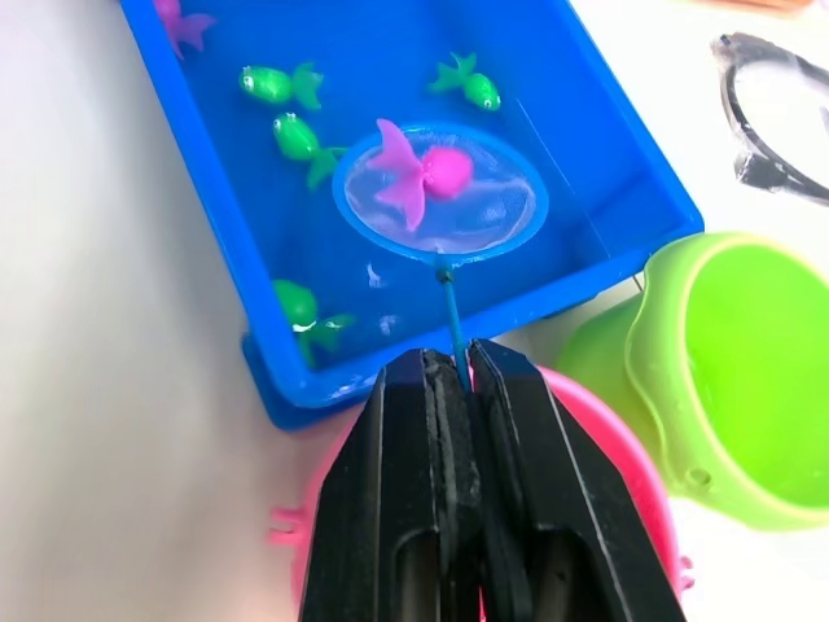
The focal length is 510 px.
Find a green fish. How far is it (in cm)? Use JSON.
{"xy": [479, 90], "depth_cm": 29.0}
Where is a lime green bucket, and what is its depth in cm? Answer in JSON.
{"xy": [741, 366], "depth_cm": 23.9}
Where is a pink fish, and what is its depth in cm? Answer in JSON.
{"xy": [442, 175], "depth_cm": 19.3}
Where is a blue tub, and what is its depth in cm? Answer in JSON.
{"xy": [619, 204], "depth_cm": 25.5}
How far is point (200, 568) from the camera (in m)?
0.191
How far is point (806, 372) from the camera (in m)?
0.217
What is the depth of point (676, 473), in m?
0.177
